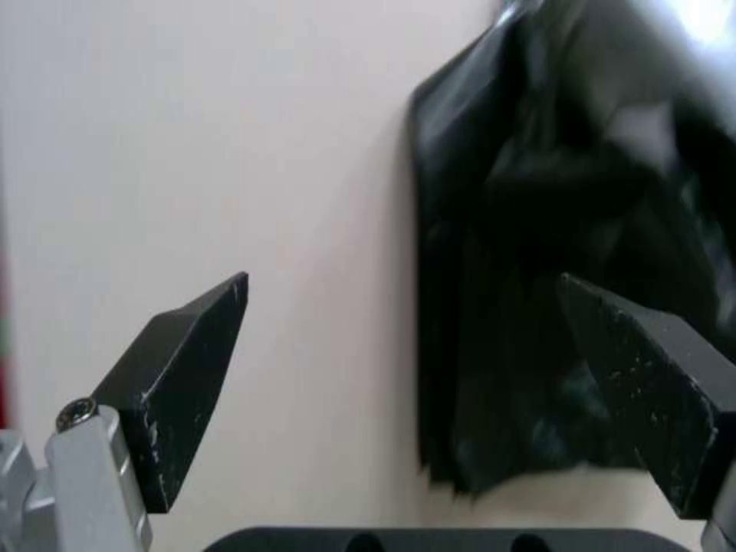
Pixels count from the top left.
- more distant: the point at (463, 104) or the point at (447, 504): The point at (447, 504)
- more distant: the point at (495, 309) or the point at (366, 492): The point at (366, 492)
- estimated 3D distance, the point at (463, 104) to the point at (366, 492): 326 mm
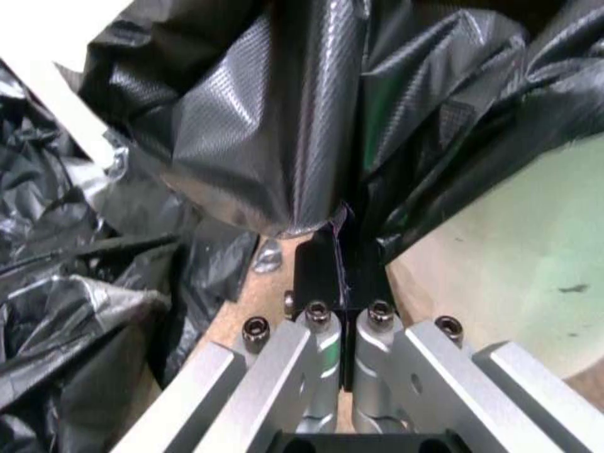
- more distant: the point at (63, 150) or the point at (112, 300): The point at (63, 150)
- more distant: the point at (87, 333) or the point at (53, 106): The point at (53, 106)
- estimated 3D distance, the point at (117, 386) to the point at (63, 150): 393 mm
